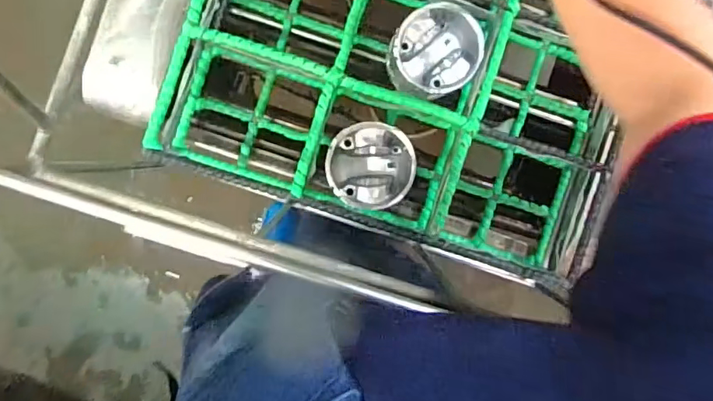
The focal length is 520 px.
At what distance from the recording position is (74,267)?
1332 millimetres

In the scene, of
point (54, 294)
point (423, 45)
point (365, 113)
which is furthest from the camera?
point (54, 294)

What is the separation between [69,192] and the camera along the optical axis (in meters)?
0.34

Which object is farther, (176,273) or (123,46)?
(176,273)

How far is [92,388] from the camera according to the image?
132.9cm

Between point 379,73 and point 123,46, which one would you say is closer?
point 123,46

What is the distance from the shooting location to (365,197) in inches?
21.90

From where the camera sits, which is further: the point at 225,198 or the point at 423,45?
the point at 225,198

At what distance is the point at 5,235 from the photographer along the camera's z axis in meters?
1.32

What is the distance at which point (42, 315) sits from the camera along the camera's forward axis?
132.4 centimetres

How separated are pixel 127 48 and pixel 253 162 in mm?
188

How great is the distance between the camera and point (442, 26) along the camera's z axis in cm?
56.9

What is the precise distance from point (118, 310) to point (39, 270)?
21.7 centimetres

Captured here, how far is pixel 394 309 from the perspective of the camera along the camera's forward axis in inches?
12.50

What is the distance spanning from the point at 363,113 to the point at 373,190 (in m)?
0.31

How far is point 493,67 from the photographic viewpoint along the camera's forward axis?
53.8 cm

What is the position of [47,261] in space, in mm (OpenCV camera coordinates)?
(-772, 147, 1332)

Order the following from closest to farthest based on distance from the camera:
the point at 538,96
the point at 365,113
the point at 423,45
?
the point at 423,45 < the point at 538,96 < the point at 365,113

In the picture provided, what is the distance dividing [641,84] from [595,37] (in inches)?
1.95

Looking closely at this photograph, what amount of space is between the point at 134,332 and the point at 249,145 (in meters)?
0.93

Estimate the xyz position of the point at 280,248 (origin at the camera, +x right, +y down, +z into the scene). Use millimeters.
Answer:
(-54, 33, 376)

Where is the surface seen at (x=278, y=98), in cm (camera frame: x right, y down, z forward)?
(-12.7, -17.0, 84.3)

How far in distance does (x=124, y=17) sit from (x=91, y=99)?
99mm
